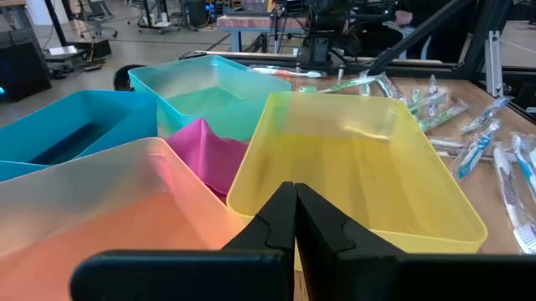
Query: Could you check whether the yellow bin at pixel <341, 143> is right or left of the gripper in this image? Format: JSON
Result: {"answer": "right"}
Query: which way does the orange bin at pixel <121, 199> move in the image to get to the yellow bin at pixel <341, 143>, up or down? Format: JSON
Result: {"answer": "up"}
Query: Camera stays still; the orange bin at pixel <121, 199> moves. Right or left to be horizontally centred? Format: JSON
Result: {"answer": "right"}
